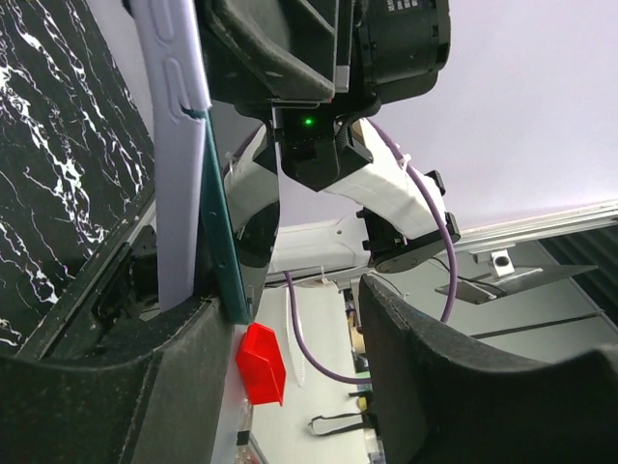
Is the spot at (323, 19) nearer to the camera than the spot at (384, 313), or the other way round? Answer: The spot at (384, 313)
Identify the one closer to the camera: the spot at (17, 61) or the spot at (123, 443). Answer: The spot at (123, 443)
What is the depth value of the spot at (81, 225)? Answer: 45.8 centimeters
